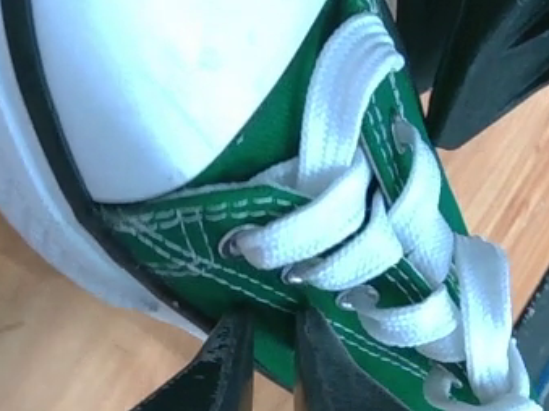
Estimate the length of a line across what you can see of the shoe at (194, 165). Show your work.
Actual size: about 7.7 cm
Edge pixels: (28, 241), (403, 72)
Size in the image = sqrt((403 - 28)^2 + (241 - 72)^2) = 411 px
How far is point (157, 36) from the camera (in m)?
0.10
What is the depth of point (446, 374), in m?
0.15
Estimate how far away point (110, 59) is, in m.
0.10
